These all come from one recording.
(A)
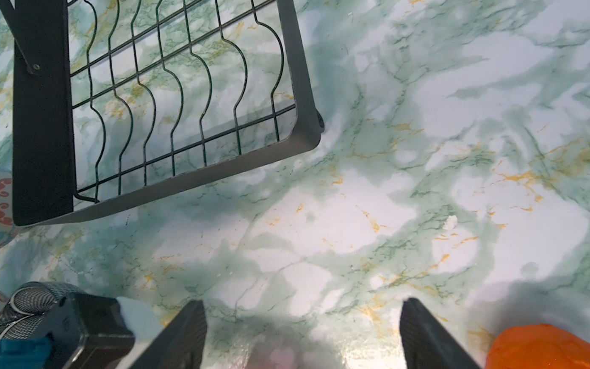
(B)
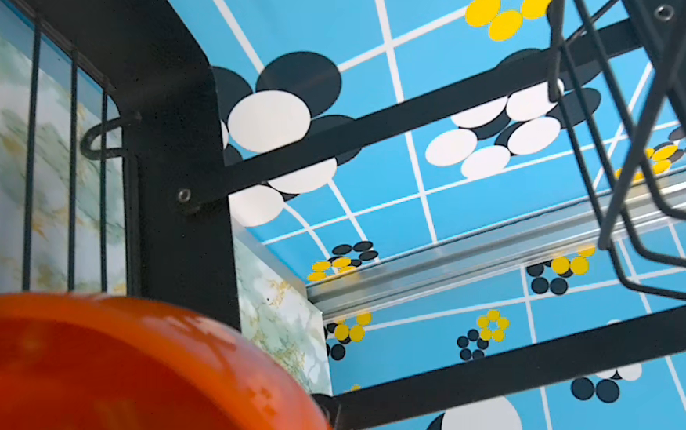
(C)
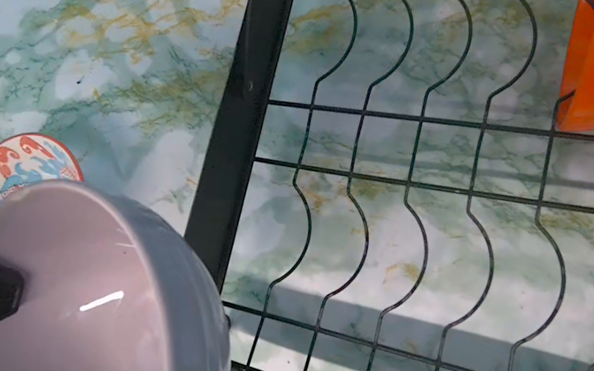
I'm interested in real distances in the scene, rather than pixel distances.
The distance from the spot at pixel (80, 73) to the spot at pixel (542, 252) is 374 mm.
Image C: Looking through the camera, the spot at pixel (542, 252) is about 283 mm away.
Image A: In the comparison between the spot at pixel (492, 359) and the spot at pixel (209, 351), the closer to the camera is the spot at pixel (492, 359).
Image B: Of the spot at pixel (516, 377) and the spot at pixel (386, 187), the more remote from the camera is the spot at pixel (386, 187).
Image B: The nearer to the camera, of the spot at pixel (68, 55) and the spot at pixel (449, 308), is the spot at pixel (68, 55).
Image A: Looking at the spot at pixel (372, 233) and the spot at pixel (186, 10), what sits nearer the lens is the spot at pixel (372, 233).
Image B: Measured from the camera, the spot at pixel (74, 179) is 225 mm away.
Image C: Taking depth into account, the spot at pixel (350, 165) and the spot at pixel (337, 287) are 74 mm apart.
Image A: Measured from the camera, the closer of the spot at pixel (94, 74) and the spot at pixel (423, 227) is the spot at pixel (423, 227).
